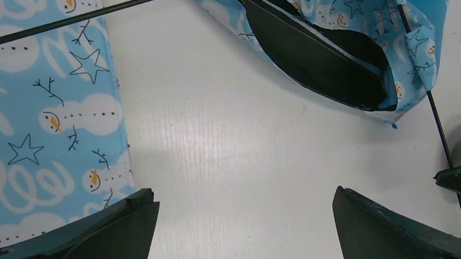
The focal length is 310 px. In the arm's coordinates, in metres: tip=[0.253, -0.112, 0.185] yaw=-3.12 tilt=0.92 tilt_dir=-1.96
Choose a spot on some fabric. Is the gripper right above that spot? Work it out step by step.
Fabric: pixel (63, 165)
Where the gripper would land: (166, 166)
Error right in the picture ≈ -0.087 m
Error up in the picture ≈ 0.006 m
Picture right, in the arm's axes = (cos(yaw), sin(yaw)) = (cos(-3.12), sin(-3.12)) = (-1.000, -0.022)
Picture up, in the arm's axes = (-sin(yaw), cos(yaw)) = (0.022, -1.000)
Move = error right · picture right + error up · picture up = -0.087 · (-1.000, -0.022) + 0.006 · (0.022, -1.000) = (0.087, -0.004) m
Target = tip + move = (0.253, -0.112) + (0.087, -0.004) = (0.340, -0.116) m
Distance to move = √(0.087² + (-0.004)²) = 0.087 m
Lined up (within 0.02 m)? 0.087 ≥ 0.02, so no
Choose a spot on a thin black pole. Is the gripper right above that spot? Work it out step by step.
Thin black pole: pixel (400, 6)
Where the gripper would land: (166, 166)
Error right in the picture ≈ 0.224 m
Error up in the picture ≈ 0.164 m
Picture right, in the arm's axes = (cos(yaw), sin(yaw)) = (cos(-3.12), sin(-3.12)) = (-1.000, -0.022)
Picture up, in the arm's axes = (-sin(yaw), cos(yaw)) = (0.022, -1.000)
Move = error right · picture right + error up · picture up = 0.224 · (-1.000, -0.022) + 0.164 · (0.022, -1.000) = (-0.220, -0.169) m
Target = tip + move = (0.253, -0.112) + (-0.220, -0.169) = (0.033, -0.281) m
Distance to move = √((-0.220)² + (-0.169)²) = 0.277 m
Lined up (within 0.02 m)? 0.277 ≥ 0.02, so no
